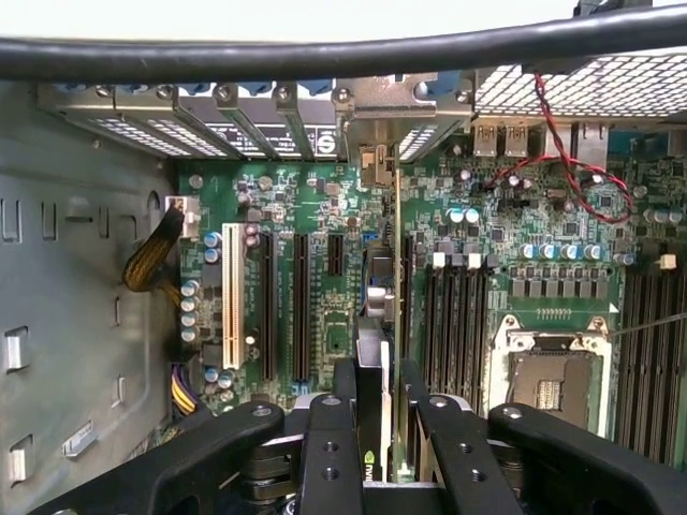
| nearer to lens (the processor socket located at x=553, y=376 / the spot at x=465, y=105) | spot at x=465, y=105 |
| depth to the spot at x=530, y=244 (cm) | 25.0 |
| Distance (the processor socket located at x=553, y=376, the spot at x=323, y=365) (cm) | 14.4 |
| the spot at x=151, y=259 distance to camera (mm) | 190 |
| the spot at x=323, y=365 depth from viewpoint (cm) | 26.3 |
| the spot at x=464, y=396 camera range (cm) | 26.2 |
